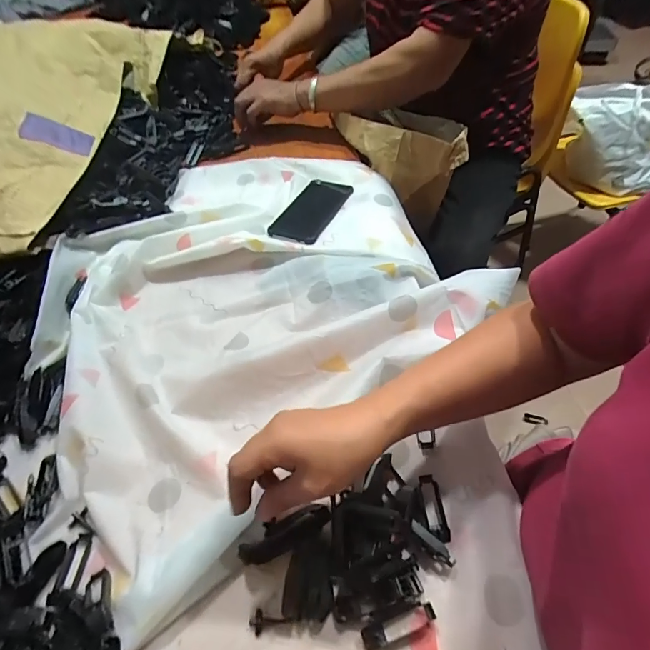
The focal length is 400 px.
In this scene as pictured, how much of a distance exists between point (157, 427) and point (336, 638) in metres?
0.248

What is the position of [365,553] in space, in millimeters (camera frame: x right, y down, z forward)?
(33, 185, 326)

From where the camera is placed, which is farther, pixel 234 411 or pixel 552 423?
pixel 552 423

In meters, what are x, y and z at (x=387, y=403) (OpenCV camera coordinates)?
(0.047, 0.058, 0.300)

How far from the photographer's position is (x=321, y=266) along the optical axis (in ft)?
1.706

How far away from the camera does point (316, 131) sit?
784 millimetres

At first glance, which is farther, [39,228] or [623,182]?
[623,182]

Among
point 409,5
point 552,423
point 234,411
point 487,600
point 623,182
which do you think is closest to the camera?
point 487,600

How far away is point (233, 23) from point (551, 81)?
0.871 m

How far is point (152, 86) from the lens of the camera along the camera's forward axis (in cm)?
75.1

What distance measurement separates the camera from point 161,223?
1.976 feet

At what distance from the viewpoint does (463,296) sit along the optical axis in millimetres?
435

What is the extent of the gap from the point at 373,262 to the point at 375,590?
356mm

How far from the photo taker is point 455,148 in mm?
642

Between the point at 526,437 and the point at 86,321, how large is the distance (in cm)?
53.9

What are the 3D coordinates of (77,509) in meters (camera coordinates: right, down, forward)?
(-0.230, 0.172, 0.373)

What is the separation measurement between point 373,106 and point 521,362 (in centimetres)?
60.8

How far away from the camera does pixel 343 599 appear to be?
12.49 inches

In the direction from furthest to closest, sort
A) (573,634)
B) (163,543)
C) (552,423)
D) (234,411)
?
(552,423), (234,411), (163,543), (573,634)

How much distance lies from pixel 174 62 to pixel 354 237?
2.070 ft

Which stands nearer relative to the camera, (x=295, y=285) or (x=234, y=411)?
(x=234, y=411)

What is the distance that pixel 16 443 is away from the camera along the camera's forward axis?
0.420 metres

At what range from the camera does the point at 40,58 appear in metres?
0.721
